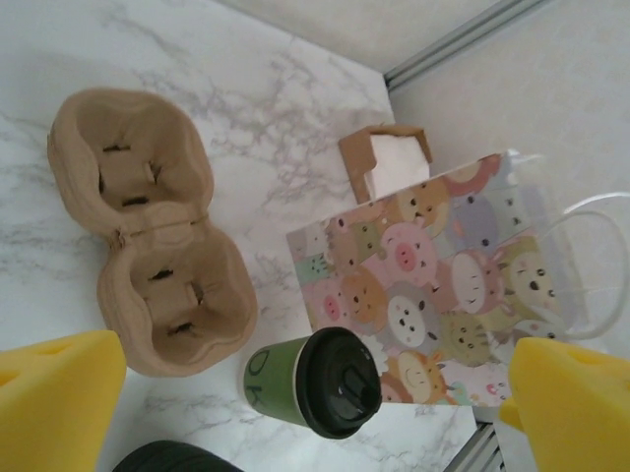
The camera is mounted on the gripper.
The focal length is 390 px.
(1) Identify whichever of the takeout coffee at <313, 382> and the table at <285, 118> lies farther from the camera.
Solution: table
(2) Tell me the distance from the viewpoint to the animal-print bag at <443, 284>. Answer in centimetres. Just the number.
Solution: 33.7
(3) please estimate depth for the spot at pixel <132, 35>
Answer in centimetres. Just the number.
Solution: 39.0
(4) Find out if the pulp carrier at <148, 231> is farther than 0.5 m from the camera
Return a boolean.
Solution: False
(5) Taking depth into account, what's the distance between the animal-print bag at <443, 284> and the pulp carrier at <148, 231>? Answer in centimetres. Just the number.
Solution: 24.4
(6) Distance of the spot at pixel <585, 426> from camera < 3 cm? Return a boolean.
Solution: False
